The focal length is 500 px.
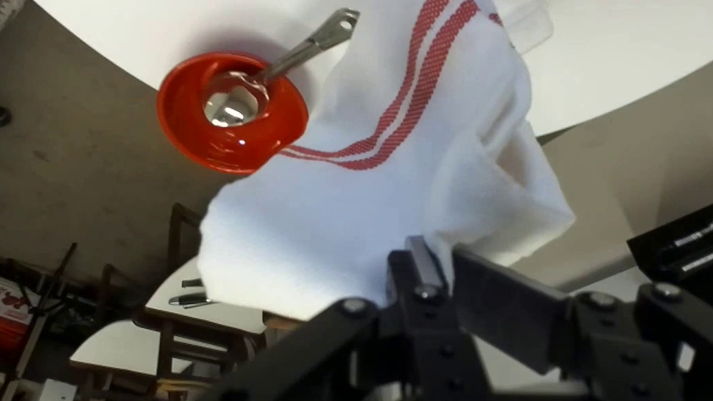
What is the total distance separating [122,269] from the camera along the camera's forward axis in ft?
7.292

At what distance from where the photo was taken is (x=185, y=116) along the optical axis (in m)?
0.565

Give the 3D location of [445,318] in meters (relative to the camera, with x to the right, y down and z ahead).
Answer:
(0.020, 0.026, 0.111)

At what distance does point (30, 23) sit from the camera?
4.447 feet

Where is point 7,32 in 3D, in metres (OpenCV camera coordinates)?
(-0.959, -0.461, 1.370)

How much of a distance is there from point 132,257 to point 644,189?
1.929 meters

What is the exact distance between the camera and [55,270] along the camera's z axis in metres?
2.205

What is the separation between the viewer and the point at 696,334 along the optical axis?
0.358 ft

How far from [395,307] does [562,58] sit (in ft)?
1.735

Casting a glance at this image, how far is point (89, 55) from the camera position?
1435mm

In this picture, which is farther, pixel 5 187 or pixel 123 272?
pixel 123 272

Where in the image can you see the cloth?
(344,219)

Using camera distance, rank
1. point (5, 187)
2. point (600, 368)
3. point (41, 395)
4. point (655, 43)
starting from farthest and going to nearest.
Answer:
point (41, 395)
point (5, 187)
point (655, 43)
point (600, 368)

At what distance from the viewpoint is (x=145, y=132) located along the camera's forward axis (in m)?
1.652

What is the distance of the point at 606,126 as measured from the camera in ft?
4.026

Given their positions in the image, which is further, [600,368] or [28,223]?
[28,223]

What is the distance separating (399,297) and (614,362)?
0.051m

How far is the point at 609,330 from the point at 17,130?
6.272 ft
